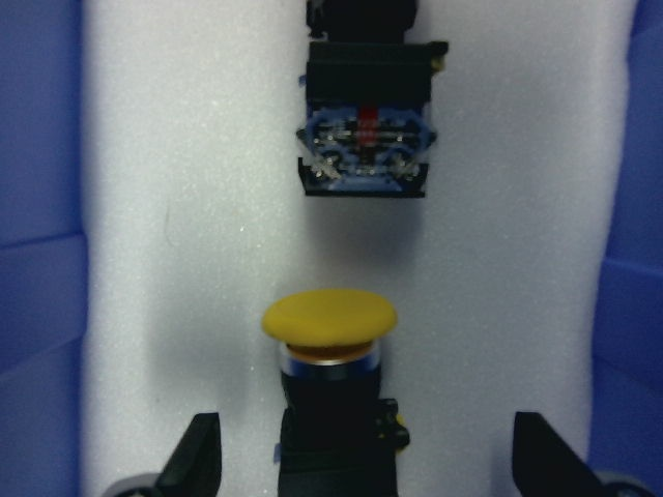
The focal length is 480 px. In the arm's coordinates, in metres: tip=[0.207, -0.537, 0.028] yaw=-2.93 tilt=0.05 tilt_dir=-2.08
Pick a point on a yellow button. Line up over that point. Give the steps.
Yellow button: pixel (329, 316)
Where the gripper would land: (371, 422)
Offset right in the image ≈ -0.014 m
Offset up in the image ≈ 0.041 m
Image right, in the arm's axes = (cos(yaw), sin(yaw)) = (cos(-2.93), sin(-2.93)) = (-0.978, -0.210)
Image up, in the arm's axes = (-sin(yaw), cos(yaw)) = (0.210, -0.978)
Move = offset right * image right + offset up * image up = -0.014 * (-0.978, -0.210) + 0.041 * (0.210, -0.978) = (0.022, -0.037) m
Goal = tip + move = (0.207, -0.537) + (0.022, -0.037) = (0.229, -0.574) m
Length of the move = sqrt(0.022^2 + (-0.037)^2) = 0.043 m
Lined up already (within 0.02 m)? 0.043 >= 0.02, so no
